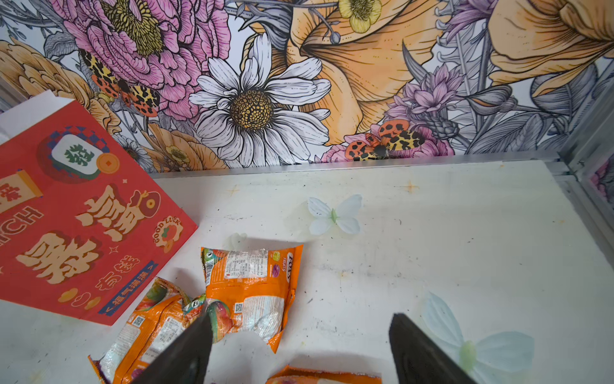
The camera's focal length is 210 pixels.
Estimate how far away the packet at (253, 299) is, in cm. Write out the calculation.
True size: about 11.7 cm
Endpoints: (206, 301), (294, 298)
Size in pixels = sqrt((294 - 206)^2 + (301 - 298)^2) = 88 px
Distance from the camera = focal length * true size / size in pixels = 210 * 11.7 / 88 = 27.9 cm
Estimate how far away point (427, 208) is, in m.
0.354
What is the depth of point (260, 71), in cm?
38.3
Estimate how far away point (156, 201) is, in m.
0.349
